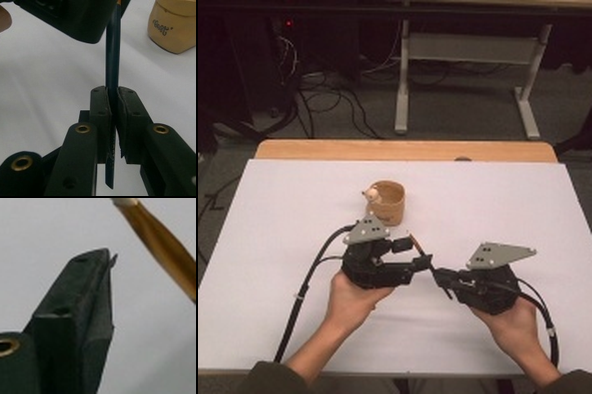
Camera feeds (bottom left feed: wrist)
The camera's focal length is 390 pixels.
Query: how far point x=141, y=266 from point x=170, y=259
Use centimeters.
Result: Around 19.9 cm
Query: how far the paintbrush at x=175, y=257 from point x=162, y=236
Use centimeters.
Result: Around 0.6 cm
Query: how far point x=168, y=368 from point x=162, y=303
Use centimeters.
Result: Around 5.1 cm
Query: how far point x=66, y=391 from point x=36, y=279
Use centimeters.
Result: Around 19.4 cm
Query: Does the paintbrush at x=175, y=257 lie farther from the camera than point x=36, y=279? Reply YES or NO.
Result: NO
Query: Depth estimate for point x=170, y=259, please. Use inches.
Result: Around 3.7 in
